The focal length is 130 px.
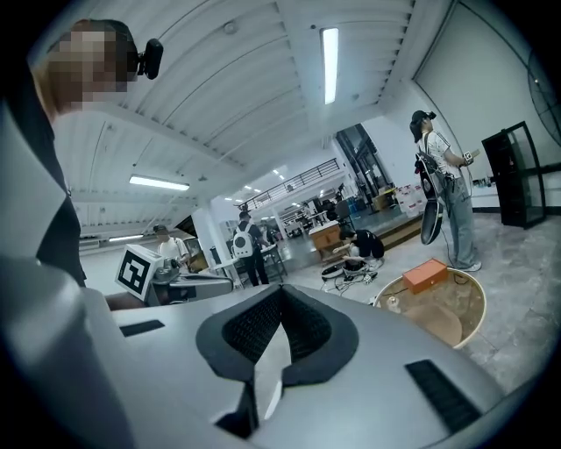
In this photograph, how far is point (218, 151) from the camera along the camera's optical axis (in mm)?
2281

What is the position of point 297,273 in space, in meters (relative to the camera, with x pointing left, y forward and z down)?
(-0.367, 2.881, 1.211)

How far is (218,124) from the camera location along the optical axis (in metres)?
1.69

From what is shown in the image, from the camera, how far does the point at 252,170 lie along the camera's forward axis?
3183mm

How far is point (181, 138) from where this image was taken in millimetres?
1467

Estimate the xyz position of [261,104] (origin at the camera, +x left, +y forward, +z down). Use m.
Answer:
(0.302, 1.638, -1.757)

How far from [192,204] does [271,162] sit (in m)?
2.63

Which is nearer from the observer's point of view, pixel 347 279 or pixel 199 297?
pixel 199 297

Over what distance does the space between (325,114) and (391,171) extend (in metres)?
2.67

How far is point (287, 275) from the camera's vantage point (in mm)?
2944

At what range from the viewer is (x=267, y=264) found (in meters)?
3.03

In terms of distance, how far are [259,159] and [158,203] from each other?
2796 mm

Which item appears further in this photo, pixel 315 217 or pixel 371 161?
pixel 371 161

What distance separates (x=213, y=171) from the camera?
2811mm

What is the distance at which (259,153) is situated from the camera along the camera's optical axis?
298.1 cm

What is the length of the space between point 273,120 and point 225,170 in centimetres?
164.2

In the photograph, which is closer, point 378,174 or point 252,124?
point 252,124
